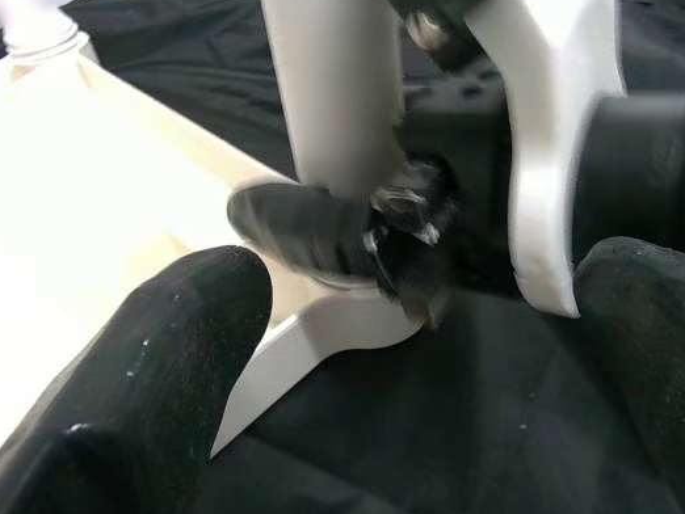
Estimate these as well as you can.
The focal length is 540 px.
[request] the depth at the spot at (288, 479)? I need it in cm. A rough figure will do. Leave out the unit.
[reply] 17
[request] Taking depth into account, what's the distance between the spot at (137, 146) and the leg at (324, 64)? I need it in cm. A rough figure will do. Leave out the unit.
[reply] 19
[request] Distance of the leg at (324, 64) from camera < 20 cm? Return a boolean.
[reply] true
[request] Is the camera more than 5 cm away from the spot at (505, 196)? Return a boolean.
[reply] true
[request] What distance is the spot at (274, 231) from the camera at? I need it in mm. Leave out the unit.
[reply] 134
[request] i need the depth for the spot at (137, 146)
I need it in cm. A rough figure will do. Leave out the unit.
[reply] 28
